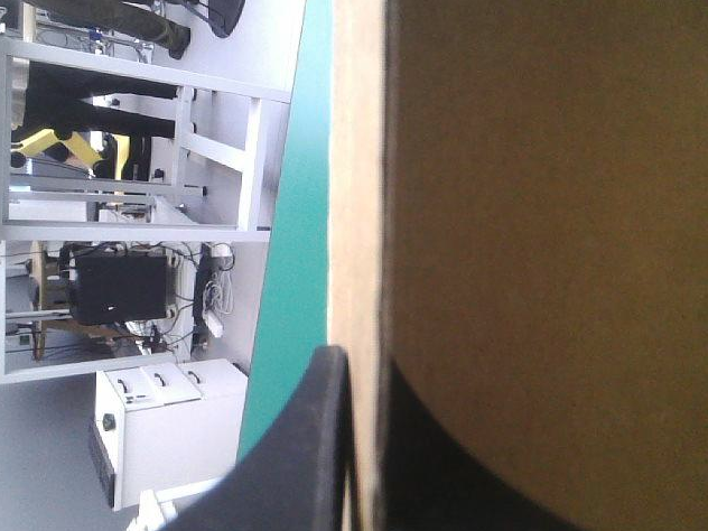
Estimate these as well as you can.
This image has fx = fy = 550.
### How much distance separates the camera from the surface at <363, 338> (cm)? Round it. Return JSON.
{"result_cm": 11}

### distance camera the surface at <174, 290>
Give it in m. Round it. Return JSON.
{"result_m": 2.63}

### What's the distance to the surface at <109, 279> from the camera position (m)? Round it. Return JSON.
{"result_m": 2.42}

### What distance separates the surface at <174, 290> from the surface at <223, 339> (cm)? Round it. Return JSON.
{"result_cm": 33}

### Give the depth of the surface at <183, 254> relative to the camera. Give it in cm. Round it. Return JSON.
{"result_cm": 253}

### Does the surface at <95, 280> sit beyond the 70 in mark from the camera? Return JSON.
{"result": true}

